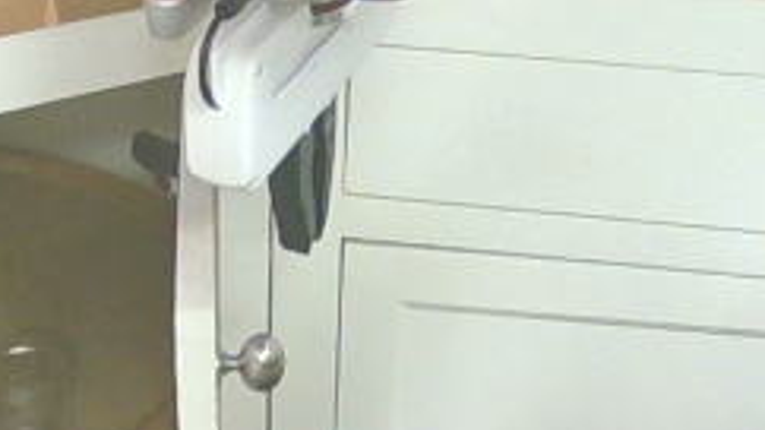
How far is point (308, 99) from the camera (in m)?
0.62
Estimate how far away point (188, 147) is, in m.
0.58
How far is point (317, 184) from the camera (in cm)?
69.7
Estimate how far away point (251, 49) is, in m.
0.55
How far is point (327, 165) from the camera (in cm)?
69.7
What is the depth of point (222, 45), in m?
0.55
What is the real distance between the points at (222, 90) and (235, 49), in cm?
1.9
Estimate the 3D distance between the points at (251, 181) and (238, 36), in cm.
6.9
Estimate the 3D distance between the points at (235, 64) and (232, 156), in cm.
4.4
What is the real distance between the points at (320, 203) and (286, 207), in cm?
2.6
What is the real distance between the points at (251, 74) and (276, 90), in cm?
3.7
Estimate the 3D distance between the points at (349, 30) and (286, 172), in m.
0.08
